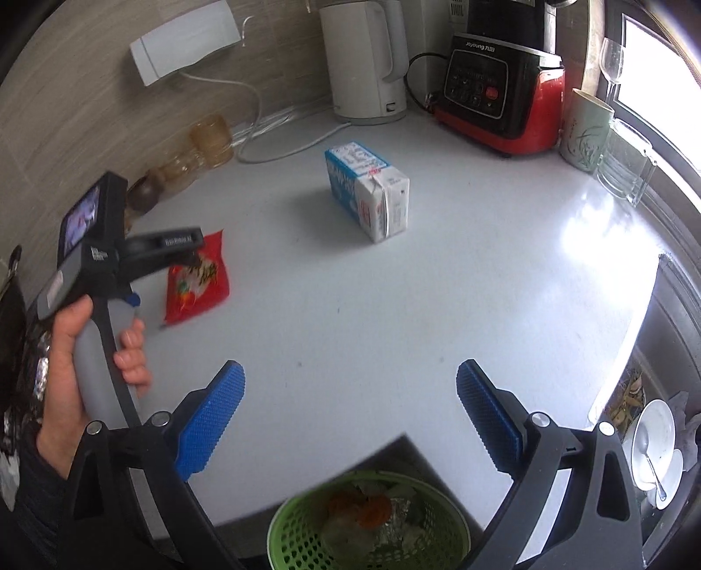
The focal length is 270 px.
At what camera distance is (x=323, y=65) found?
0.448m

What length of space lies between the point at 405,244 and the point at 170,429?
24.7 cm

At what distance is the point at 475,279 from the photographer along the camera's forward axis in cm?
23.1

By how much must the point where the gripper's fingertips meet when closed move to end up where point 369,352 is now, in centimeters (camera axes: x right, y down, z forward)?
(1.4, 1.4, 8.0)

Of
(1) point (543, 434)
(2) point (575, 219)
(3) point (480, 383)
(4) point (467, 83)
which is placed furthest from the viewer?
(4) point (467, 83)

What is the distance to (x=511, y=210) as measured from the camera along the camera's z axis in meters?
0.273

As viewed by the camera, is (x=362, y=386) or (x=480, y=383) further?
(x=362, y=386)

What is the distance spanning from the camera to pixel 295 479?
16.1 centimetres

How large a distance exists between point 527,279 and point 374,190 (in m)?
0.169

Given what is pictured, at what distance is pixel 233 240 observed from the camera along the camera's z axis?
30.8 cm

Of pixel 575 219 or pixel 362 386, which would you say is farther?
pixel 575 219

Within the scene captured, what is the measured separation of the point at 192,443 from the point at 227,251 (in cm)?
27.2

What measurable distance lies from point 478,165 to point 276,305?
33.0 centimetres

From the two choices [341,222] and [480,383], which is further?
[341,222]

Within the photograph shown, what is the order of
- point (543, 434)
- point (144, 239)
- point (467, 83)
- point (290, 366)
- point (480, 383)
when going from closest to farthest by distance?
1. point (543, 434)
2. point (480, 383)
3. point (144, 239)
4. point (290, 366)
5. point (467, 83)

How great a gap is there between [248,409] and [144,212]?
0.465 meters

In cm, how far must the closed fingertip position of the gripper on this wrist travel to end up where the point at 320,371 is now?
8.7

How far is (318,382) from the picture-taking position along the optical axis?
0.202m

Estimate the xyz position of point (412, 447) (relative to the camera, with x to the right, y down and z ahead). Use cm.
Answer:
(4.5, 11.3, 16.5)

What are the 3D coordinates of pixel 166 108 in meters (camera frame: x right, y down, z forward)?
(-0.351, -0.345, 0.339)

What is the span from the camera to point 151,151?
1.250 feet

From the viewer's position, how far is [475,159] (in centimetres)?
33.8

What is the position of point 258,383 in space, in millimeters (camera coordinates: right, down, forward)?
(-76, 80, 207)

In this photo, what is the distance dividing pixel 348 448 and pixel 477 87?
477 millimetres

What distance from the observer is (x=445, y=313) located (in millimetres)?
218

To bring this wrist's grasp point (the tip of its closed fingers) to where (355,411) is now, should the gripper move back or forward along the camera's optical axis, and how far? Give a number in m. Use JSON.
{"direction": "forward", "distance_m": 0.056}

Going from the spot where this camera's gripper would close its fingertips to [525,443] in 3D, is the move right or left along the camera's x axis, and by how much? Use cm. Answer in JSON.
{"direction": "right", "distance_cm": 5.1}
